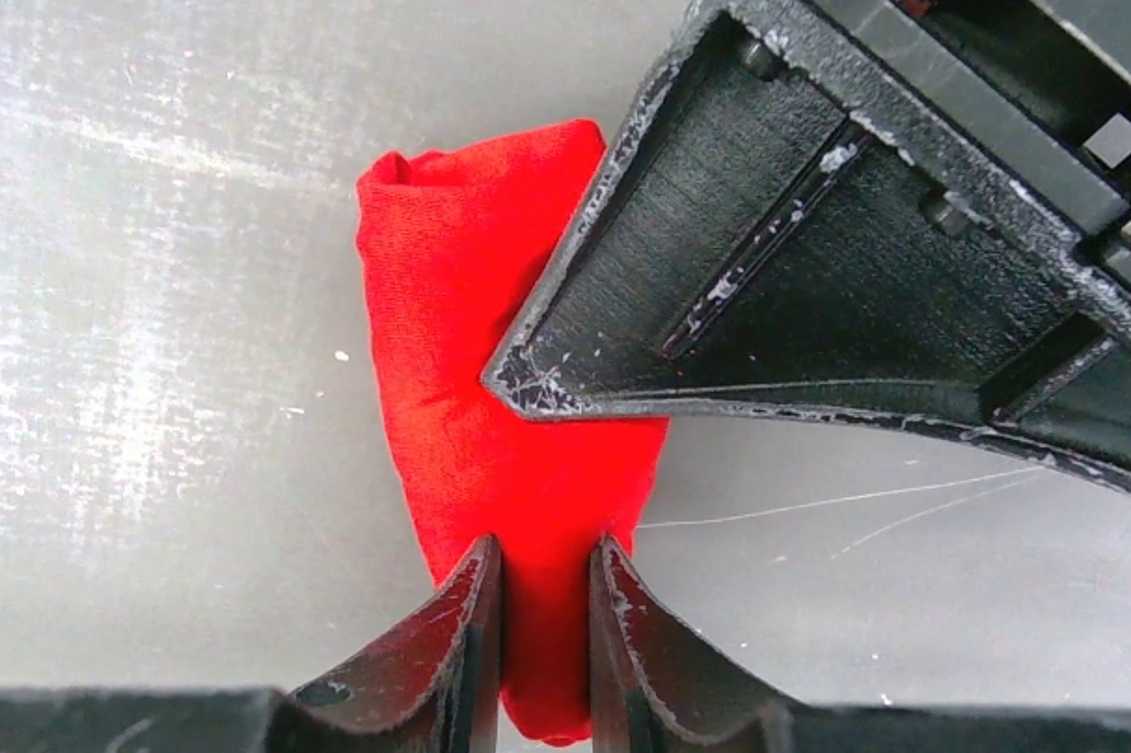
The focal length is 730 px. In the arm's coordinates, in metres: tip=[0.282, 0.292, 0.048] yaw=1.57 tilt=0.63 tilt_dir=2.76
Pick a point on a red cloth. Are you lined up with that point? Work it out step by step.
Red cloth: at (461, 228)
Going straight down, the gripper lands at: (548, 552)
Error right in the image ~ -0.016 m
Error up in the image ~ 0.063 m
Image right, in the arm's axes = (cos(yaw), sin(yaw)) = (cos(1.57), sin(1.57)) = (0.001, 1.000)
Image up, in the arm's axes = (-sin(yaw), cos(yaw)) = (-1.000, 0.001)
Move = error right * image right + error up * image up = -0.016 * (0.001, 1.000) + 0.063 * (-1.000, 0.001) = (-0.063, -0.016) m
Target = tip + move = (0.282, 0.292) + (-0.063, -0.016) = (0.219, 0.276) m
Length of the move = sqrt((-0.063)**2 + (-0.016)**2) = 0.065 m
Lined up (within 0.02 m)? 0.065 >= 0.02, so no
